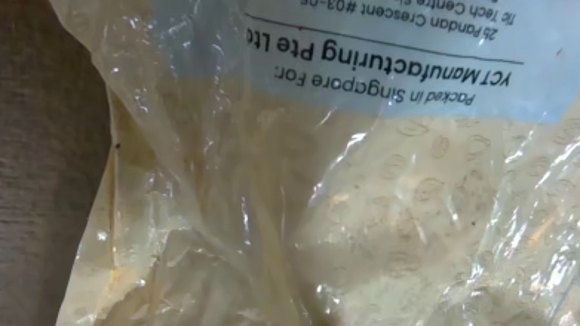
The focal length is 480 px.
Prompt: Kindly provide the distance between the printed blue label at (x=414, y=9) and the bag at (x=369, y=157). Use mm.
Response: 31 millimeters

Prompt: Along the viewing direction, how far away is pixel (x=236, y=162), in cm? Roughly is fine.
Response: 11 centimeters

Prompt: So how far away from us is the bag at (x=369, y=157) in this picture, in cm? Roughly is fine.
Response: 10 centimeters

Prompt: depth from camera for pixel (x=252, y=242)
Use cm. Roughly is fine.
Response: 11 centimeters

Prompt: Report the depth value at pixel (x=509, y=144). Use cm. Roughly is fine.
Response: 11 centimeters

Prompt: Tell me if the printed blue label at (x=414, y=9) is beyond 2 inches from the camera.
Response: yes

